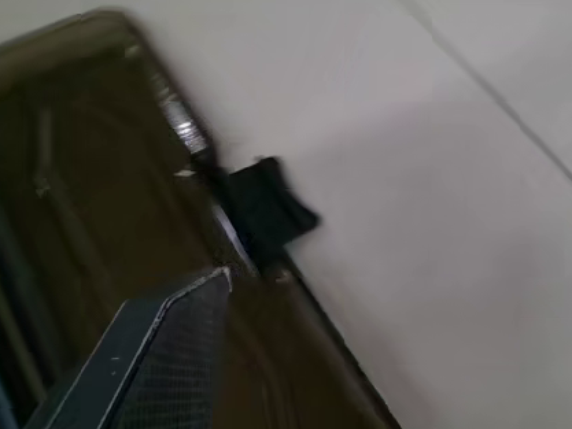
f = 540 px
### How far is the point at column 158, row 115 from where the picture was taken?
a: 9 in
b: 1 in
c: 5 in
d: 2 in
a

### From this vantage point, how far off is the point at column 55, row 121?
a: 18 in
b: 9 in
b

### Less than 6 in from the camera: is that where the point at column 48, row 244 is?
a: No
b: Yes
a

